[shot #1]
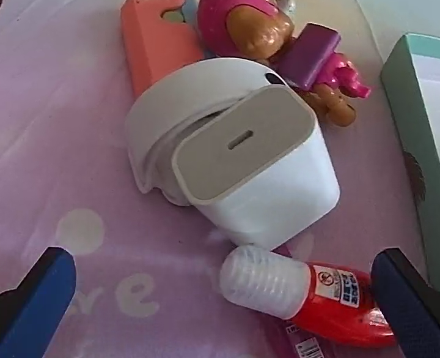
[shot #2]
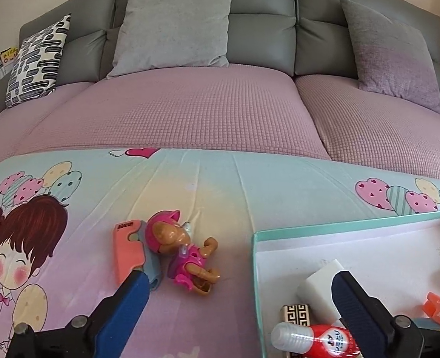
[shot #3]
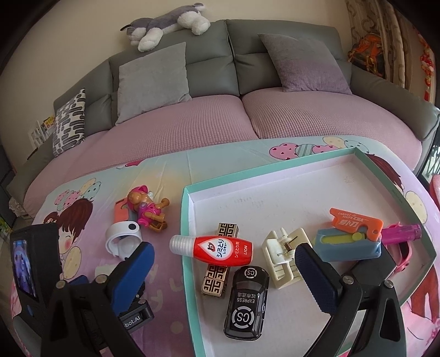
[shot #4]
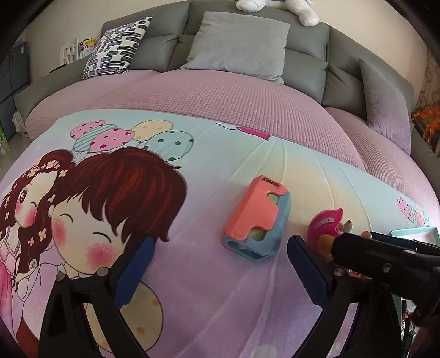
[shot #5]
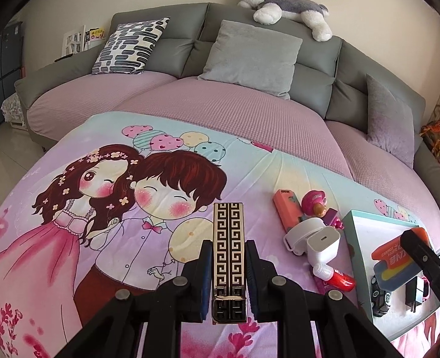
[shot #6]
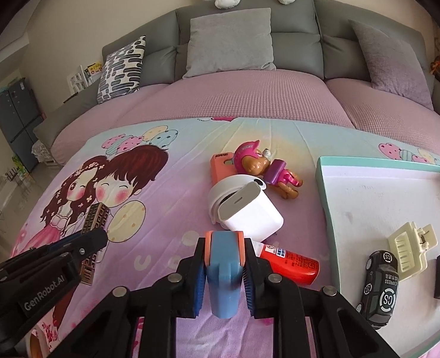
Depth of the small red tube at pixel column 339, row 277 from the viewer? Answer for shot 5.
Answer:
17.3 cm
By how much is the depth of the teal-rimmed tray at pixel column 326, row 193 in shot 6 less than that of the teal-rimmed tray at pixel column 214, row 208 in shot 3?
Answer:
7.1 cm
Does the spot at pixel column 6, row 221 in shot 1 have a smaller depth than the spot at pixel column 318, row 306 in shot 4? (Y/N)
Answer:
N
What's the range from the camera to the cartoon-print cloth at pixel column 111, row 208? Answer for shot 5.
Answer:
22.4 cm
